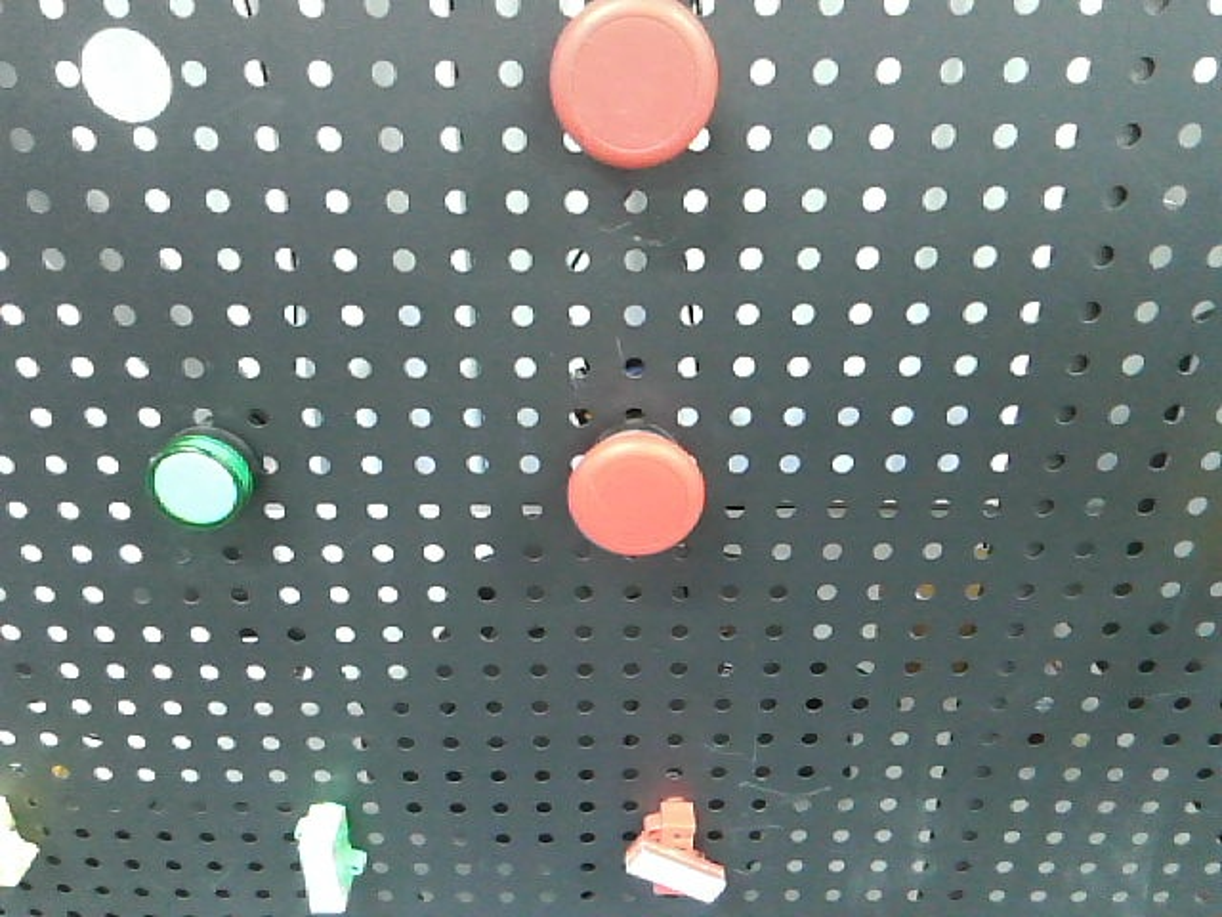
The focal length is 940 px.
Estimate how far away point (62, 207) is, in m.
0.251
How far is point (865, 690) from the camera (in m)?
0.325
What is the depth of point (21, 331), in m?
0.265
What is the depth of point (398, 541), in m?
0.295
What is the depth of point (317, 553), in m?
0.297
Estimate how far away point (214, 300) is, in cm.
26.2
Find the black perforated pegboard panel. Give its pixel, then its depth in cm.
(371, 247), 25.5 cm
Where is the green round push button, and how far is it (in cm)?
(199, 480), 27.3 cm
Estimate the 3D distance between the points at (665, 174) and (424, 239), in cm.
6.7
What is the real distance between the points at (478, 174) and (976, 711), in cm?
24.5
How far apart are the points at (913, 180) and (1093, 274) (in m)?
0.058
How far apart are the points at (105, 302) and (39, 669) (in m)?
0.141
